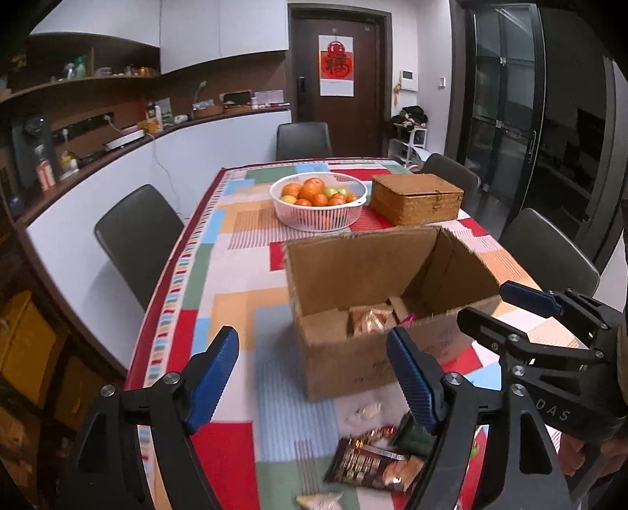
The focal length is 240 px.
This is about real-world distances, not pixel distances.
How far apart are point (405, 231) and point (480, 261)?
0.364 feet

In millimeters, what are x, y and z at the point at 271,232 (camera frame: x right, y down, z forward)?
(-105, -56, 598)

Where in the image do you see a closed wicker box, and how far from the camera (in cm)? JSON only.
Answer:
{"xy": [417, 199], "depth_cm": 57.0}

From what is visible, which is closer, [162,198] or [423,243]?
[423,243]

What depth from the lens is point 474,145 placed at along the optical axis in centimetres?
149.5

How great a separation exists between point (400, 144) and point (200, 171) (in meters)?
1.833

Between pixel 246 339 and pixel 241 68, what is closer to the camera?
pixel 246 339

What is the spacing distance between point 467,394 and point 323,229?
0.535m

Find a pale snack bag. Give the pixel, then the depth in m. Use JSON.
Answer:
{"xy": [371, 318], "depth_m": 0.327}

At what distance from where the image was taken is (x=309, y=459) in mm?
211

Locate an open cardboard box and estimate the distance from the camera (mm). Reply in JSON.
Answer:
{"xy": [355, 267], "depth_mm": 333}

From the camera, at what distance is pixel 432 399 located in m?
0.065

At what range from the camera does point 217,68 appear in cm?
152.5

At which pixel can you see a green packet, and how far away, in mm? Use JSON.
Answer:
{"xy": [413, 435], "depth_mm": 214}

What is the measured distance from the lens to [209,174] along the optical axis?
1.859 meters

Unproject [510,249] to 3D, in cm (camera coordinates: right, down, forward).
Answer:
(62.3, -2.7, 58.9)

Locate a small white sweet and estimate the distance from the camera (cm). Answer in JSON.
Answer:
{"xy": [367, 411], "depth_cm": 25.1}

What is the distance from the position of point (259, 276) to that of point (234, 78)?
6.688 ft

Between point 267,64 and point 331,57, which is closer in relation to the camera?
point 267,64

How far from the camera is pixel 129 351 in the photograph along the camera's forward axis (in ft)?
2.699

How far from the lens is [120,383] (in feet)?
2.555

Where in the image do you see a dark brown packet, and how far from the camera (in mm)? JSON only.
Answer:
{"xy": [375, 469], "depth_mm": 185}

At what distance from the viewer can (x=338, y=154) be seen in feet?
7.962
